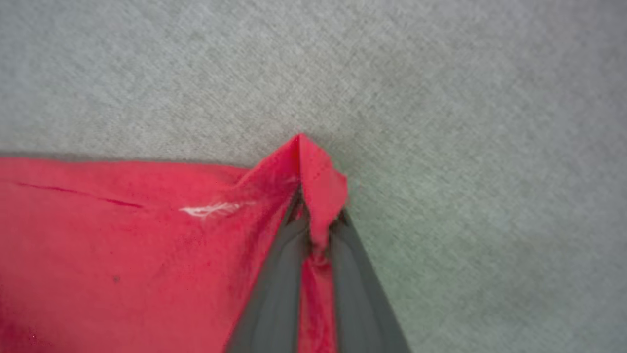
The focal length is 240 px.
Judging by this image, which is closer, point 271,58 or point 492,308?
point 271,58

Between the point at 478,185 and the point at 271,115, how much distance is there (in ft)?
0.286

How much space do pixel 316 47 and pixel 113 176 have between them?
0.091 meters

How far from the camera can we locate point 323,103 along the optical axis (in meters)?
0.090

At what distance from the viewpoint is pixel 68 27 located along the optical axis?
3.30 inches

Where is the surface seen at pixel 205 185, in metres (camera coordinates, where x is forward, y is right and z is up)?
(0.090, -0.040, -0.003)

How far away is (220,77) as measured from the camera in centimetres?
8.8

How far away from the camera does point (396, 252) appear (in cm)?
10.2

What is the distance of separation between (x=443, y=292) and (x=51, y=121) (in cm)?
18.0

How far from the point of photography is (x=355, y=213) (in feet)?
0.321

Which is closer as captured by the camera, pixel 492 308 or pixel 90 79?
pixel 90 79

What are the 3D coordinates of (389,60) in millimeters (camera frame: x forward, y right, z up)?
(88, 28, 43)

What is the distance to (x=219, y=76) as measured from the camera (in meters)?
0.088

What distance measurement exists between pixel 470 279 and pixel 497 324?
30 mm

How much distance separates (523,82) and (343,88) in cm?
7.1

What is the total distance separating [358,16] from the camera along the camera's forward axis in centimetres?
8.5

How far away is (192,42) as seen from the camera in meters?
0.085

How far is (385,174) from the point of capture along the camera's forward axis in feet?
0.312

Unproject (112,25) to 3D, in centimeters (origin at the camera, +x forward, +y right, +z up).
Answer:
(8.4, -7.5, 5.6)

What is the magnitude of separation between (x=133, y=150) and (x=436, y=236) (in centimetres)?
12.8
